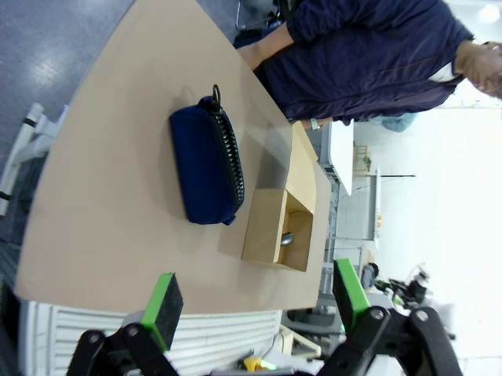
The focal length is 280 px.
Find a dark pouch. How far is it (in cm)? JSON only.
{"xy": [209, 170], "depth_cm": 46.3}
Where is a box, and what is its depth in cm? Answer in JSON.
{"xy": [279, 211], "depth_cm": 66.2}
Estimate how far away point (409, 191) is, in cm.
404.9
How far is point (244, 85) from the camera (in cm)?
66.9
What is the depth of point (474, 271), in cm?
311.4
